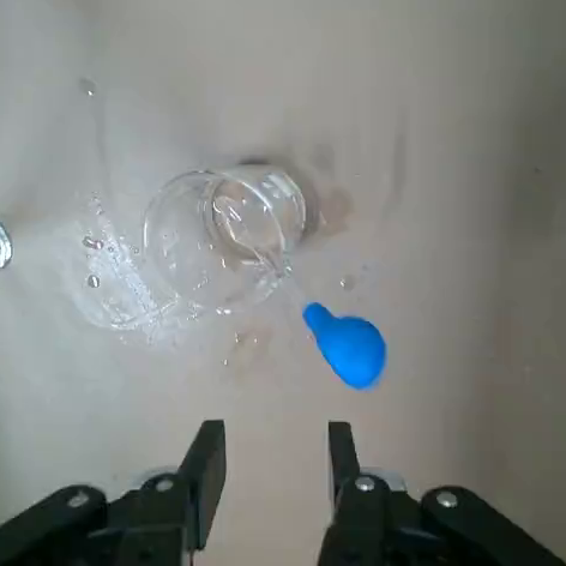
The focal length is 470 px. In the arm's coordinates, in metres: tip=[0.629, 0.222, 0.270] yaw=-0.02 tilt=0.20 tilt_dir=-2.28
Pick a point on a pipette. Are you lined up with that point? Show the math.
Pipette: pixel (345, 347)
Where the gripper would land: (315, 321)
Gap right in the picture ~ 0.020 m
Gap up in the picture ~ 0.008 m (as if seen from straight overhead; perspective puts the point's pixel below the landing spot)
Picture right, in the arm's axes = (cos(yaw), sin(yaw)) = (cos(-0.02), sin(-0.02)) = (1.000, -0.020)
Picture up, in the arm's axes = (-sin(yaw), cos(yaw)) = (0.020, 1.000)
Move = gap right * picture right + gap up * picture up = 0.020 * (1.000, -0.020) + 0.008 * (0.020, 1.000) = (0.020, 0.008) m
Target = tip + move = (0.629, 0.222) + (0.020, 0.008) = (0.649, 0.230) m
Distance to move = sqrt(0.020**2 + 0.008**2) = 0.022 m
Lined up (within 0.02 m)? 0.022 >= 0.02, so no
